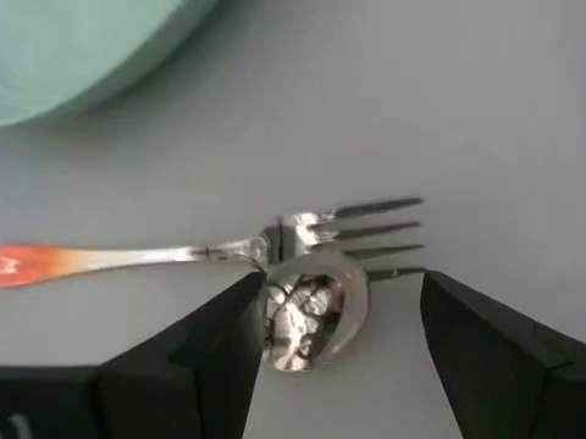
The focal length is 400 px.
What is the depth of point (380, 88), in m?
0.138
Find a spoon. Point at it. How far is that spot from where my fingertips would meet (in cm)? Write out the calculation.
Where the fingertips would meet: pixel (346, 290), depth ≈ 10.9 cm
Spoon: pixel (318, 285), depth ≈ 12.4 cm
Ahead = object depth − fingertip depth = 12.4 − 10.9 = 1.5 cm
Right of the fingertips ≈ -0.8 cm
Down from the fingertips ≈ 0.1 cm
Total distance = √(ahead² + right² + down²) = √(1.5² + (-0.8)² + 0.1²) = 1.7 cm
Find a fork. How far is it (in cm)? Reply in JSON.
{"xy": [18, 264], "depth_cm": 18.2}
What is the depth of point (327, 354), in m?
0.124
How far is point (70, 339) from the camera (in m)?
0.171
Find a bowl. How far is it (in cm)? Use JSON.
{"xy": [22, 60], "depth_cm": 20.0}
